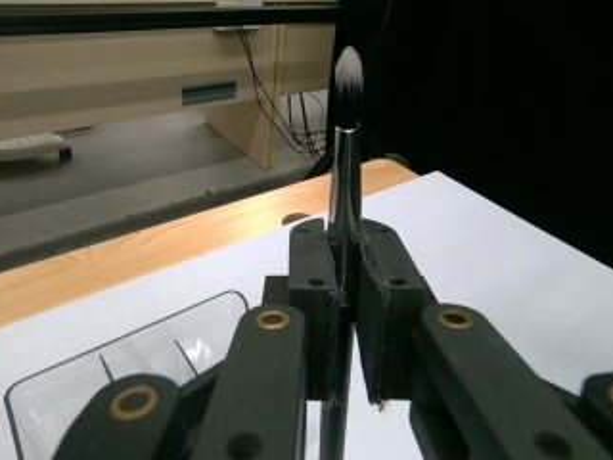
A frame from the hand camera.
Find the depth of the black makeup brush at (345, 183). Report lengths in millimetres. It's roughly 94 millimetres from the lens.
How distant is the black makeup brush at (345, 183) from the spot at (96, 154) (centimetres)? Around 195.3 centimetres, point to point.
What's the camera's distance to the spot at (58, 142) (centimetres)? Around 164.0 centimetres.
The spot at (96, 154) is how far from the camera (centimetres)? The spot at (96, 154) sits about 178.5 centimetres away.
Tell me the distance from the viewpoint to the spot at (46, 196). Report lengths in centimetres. Looks like 150.6 centimetres.
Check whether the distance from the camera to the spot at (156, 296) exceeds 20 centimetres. yes
